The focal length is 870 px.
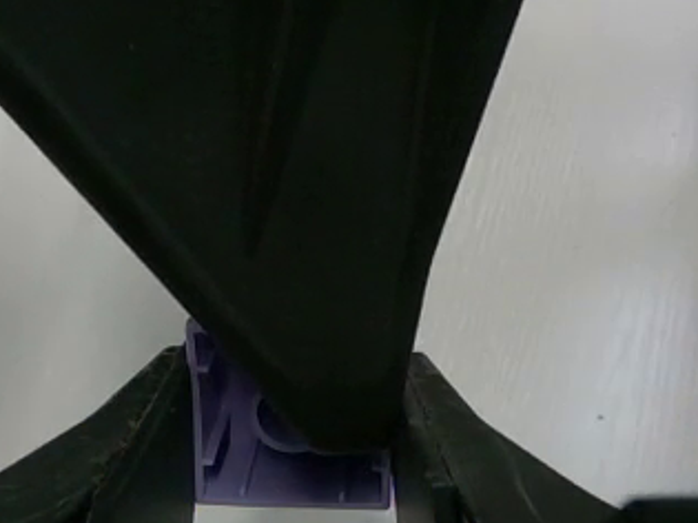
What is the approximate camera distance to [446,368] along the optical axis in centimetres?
35.5

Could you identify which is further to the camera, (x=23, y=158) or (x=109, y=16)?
(x=23, y=158)

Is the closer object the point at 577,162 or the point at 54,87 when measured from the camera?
the point at 54,87

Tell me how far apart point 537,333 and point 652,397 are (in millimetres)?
54

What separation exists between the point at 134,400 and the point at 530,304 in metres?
0.27

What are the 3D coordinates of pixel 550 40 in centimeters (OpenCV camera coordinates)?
(9.1, -9.9, 39.3)

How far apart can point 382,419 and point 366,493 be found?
0.074ft

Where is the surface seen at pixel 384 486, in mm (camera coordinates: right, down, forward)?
(5, 34, 133)

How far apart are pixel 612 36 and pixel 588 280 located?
11.5 cm

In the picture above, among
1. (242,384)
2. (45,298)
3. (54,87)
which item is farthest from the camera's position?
(45,298)

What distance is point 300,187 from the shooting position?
0.333 ft

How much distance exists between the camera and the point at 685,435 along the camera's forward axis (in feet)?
1.16

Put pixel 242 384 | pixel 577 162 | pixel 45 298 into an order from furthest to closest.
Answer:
pixel 577 162 > pixel 45 298 > pixel 242 384

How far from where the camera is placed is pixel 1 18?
0.08 metres

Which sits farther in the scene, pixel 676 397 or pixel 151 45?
pixel 676 397

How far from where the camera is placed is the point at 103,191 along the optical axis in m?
0.09

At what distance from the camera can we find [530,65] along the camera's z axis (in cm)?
39.0

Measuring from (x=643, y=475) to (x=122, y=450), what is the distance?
0.979 feet

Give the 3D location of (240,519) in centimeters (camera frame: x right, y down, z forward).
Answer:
(-4.2, 10.0, 33.6)

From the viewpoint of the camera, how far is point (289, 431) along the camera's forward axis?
13.2cm

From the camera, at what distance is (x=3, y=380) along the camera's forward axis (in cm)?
34.3

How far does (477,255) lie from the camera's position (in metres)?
0.37

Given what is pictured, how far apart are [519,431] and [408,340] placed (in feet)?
0.82
